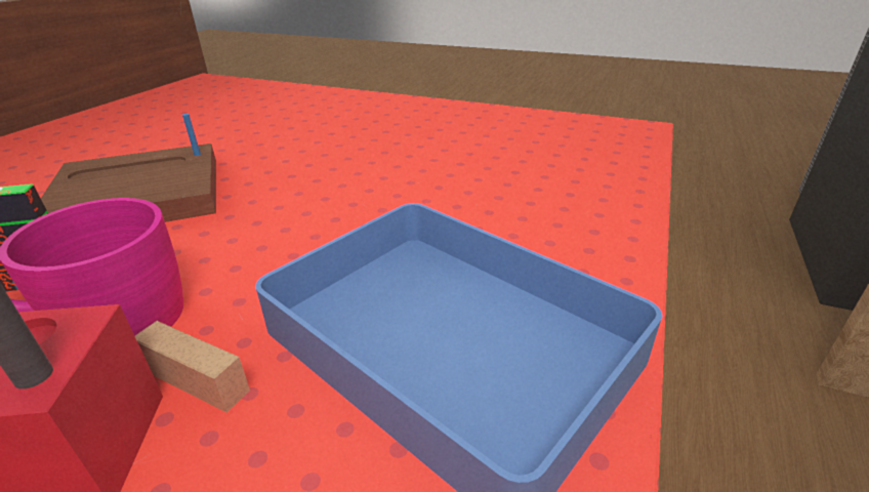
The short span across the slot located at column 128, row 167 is 2.6 cm.
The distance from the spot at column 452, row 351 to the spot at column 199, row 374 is 14.6 cm.
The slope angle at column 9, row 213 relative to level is 90 degrees.
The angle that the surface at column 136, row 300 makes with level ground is 86 degrees.
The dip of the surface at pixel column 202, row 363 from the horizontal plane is 0 degrees.
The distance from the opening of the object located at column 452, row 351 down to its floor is 3.4 cm.
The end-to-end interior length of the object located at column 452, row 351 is 20.5 cm.
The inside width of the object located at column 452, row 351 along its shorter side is 14.5 cm.
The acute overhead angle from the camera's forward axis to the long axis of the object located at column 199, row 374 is 62 degrees.
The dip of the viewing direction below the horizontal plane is 33 degrees.
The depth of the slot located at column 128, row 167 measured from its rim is 0.3 cm.
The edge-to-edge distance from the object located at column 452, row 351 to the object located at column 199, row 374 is 3.4 cm.
